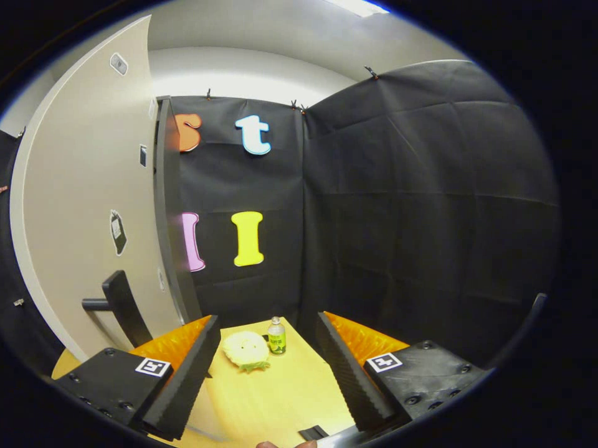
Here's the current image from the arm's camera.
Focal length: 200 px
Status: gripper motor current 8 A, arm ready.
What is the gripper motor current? It is 8 A.
How far into the scene is the bottle near (276, 336), counting from the camera? Report lengths in metres. Digits only. 0.662
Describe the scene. A two-jawed gripper with orange parts and printed markers reaches towards a light wooden surface holding a small bottle and a pale, rounded item with green at its edge. Black sheets hang behind it with colourful letter shapes on them. A large pale door-like panel with a dark handle stands on the left.
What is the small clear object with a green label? It is a small bottle.
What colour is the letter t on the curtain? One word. White
What's the spatial distance between point (255, 141) and point (366, 247)? Report lengths in metres. Digits only. 0.917
